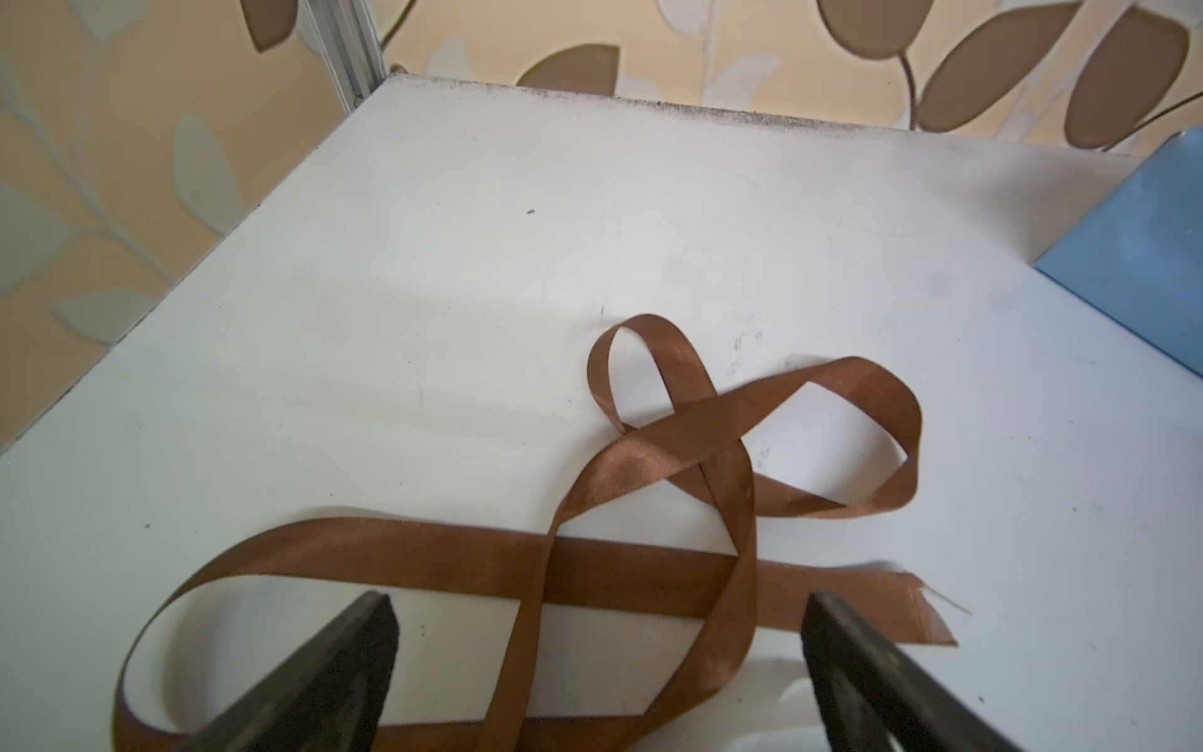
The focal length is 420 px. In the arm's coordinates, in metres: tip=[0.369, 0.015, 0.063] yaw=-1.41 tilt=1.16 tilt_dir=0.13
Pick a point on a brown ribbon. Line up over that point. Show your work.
Brown ribbon: pixel (737, 591)
Going straight down, the gripper lands at: (590, 653)
Error right in the picture ≈ 0.050 m
Error up in the picture ≈ 0.017 m
Picture right, in the arm's axes = (cos(yaw), sin(yaw)) = (cos(-1.41), sin(-1.41)) = (0.160, -0.987)
Picture up, in the arm's axes = (-sin(yaw), cos(yaw)) = (0.987, 0.160)
Move = error right × picture right + error up × picture up = 0.050 × (0.160, -0.987) + 0.017 × (0.987, 0.160) = (0.025, -0.047) m
New position = tip + move = (0.369, 0.015) + (0.025, -0.047) = (0.394, -0.032) m
Length of the move = √(0.025² + (-0.047)²) = 0.053 m
Lined up before the move (within 0.02 m)? 0.053 ≥ 0.02, so no
